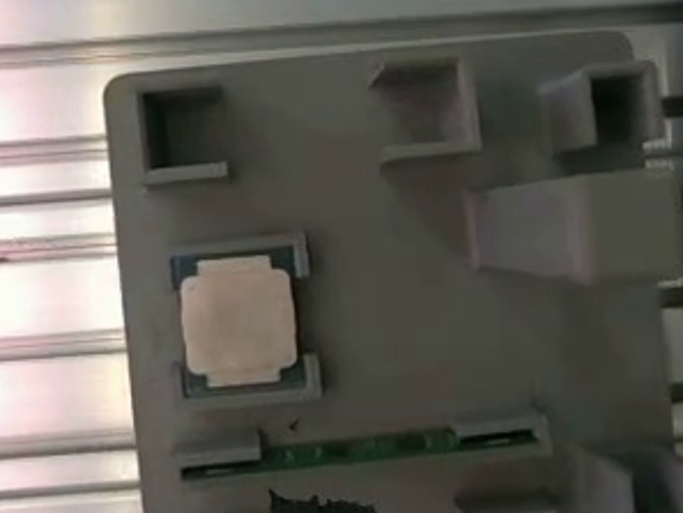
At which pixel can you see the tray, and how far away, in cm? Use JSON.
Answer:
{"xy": [431, 318], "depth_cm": 37.5}

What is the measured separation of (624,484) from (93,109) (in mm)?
249

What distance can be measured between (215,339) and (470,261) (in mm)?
108

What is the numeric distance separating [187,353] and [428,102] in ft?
0.45

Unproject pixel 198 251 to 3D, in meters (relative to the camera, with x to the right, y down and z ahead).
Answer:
(-0.056, -0.002, 0.352)

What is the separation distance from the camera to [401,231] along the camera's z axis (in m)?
0.37

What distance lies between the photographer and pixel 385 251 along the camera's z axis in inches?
14.63

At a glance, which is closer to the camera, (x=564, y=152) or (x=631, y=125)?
(x=631, y=125)

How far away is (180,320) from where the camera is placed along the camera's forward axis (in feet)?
1.18

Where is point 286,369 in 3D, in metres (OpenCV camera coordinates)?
(-0.022, 0.043, 0.357)

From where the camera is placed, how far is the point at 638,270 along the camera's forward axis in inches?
9.41

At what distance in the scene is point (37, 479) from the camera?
36.8 cm

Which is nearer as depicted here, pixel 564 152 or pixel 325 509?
pixel 325 509

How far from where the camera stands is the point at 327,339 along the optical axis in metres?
0.37

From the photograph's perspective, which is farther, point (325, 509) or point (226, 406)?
point (226, 406)

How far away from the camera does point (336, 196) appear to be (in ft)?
1.21

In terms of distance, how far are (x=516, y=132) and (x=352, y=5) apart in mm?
84

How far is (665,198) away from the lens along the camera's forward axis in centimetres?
23.9

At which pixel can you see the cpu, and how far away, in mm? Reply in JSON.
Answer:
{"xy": [235, 318], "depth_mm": 351}
